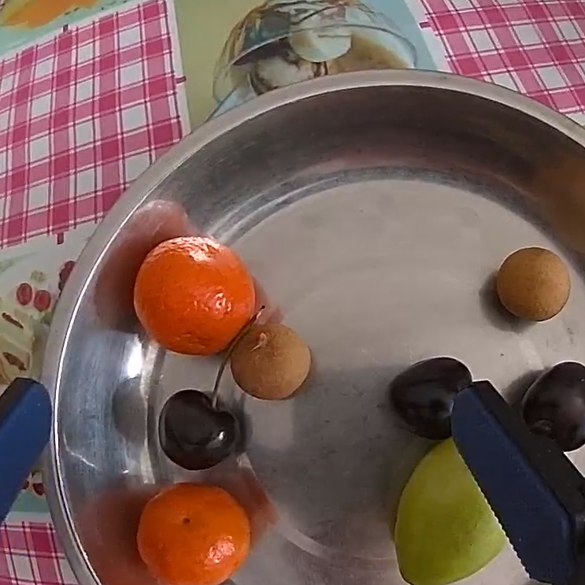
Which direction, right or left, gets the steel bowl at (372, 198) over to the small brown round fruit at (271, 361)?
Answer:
left
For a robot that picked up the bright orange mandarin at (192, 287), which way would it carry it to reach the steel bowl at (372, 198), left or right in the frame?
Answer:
right
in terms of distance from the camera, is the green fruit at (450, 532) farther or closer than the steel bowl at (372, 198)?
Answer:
closer
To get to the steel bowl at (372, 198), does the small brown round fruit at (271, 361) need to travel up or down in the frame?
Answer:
up
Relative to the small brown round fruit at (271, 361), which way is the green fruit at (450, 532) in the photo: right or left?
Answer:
right
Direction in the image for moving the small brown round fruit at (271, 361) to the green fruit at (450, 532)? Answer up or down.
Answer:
down
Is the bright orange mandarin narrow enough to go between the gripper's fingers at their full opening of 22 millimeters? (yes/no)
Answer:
no
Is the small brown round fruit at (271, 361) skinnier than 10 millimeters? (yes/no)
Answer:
no
